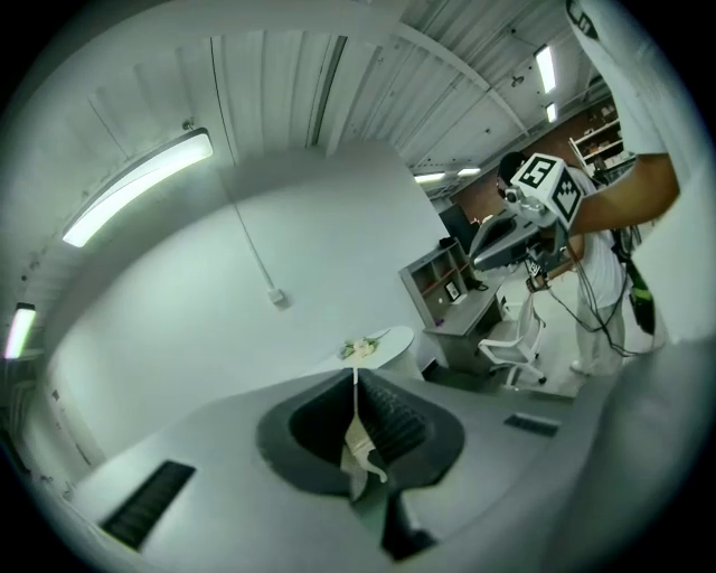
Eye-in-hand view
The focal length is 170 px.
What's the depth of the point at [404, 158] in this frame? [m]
2.52 m.
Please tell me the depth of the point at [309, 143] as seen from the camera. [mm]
1385 mm.
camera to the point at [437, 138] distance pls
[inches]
87 in.
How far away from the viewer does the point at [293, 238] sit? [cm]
123 cm.
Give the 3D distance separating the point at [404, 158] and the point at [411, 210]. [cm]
167 cm.
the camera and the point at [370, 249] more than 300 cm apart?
No.
